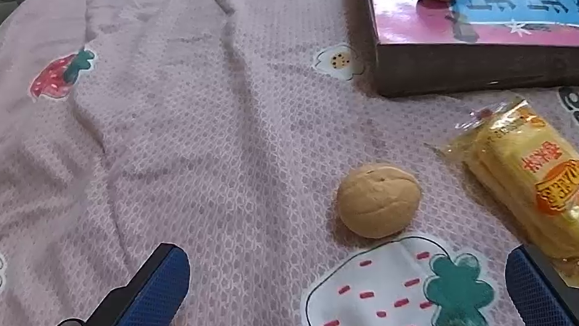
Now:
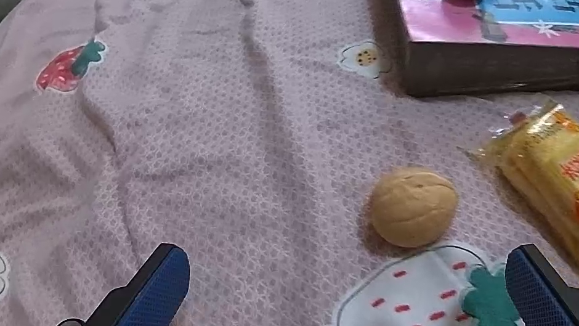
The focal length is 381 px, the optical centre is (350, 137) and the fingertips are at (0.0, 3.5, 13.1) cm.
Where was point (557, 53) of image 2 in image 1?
[528, 52]
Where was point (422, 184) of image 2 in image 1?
[384, 177]
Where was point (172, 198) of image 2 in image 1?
[157, 195]
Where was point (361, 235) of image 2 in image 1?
[330, 227]
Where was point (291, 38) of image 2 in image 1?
[269, 44]
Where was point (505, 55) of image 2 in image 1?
[475, 54]
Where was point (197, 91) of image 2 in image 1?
[180, 96]
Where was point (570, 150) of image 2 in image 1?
[532, 143]
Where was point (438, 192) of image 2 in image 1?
[399, 185]
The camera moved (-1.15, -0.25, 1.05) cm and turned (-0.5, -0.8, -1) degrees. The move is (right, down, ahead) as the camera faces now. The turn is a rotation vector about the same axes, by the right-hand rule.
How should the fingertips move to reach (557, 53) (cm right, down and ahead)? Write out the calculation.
Match in image 1: (528, 52)
Lens distortion: too large to triangulate
Depth: about 18.4 cm
Right of the camera: about 11.3 cm
Down from the camera: about -4.6 cm
Offset = (right, down, depth) - fingertips = (11.3, -4.6, 18.4) - (0.0, 3.5, 13.1) = (11.3, -8.1, 5.3) cm
Is that point where the fingertips would close? no
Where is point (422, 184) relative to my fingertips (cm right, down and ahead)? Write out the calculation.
Match in image 1: (384, 177)
Lens distortion: small
Corrected for the turn = (384, 177) rotated by (0.5, 0.8, 1) degrees = (389, 174)
Parallax in x = 389 - 422 = -33 px
Pixels from centre = 389 - 350 = 39 px
Depth = (focal length * move right - pixels from centre * move ahead) / parallax = (381 * (-1.15) - 39 * 1.05) / (-33) = (-438.15 - 40.95) / (-33) = -479.1 / (-33) = 14.5 cm
Right of the camera = (x - centre x) * depth / focal length = (422 - 350) * 14.5 / 381 = 2.7 cm
Down from the camera = (y - centre y) * depth / focal length = (184 - 137) * 14.5 / 381 = 1.8 cm
Offset = (right, down, depth) - fingertips = (2.7, 1.8, 14.5) - (0.0, 3.5, 13.1) = (2.7, -1.7, 1.4) cm
Is that point where the fingertips would close? no
